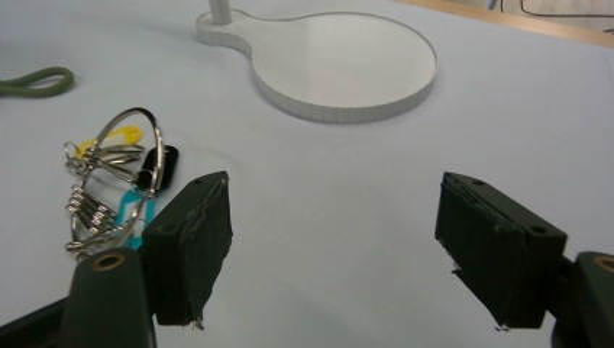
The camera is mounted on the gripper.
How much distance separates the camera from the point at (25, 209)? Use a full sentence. The point at (25, 209) appears at a camera distance of 20.3 cm.
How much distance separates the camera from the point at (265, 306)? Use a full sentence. The point at (265, 306) appears at a camera distance of 16.2 cm.
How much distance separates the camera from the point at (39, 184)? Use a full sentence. The point at (39, 184) appears at a camera distance of 21.6 cm.
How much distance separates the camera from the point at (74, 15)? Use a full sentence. The point at (74, 15) appears at a camera distance of 38.7 cm.
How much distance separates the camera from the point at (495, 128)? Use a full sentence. The point at (495, 128) appears at a camera distance of 24.1 cm.
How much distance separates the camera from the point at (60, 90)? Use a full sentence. The point at (60, 90) appears at a camera distance of 28.2 cm.
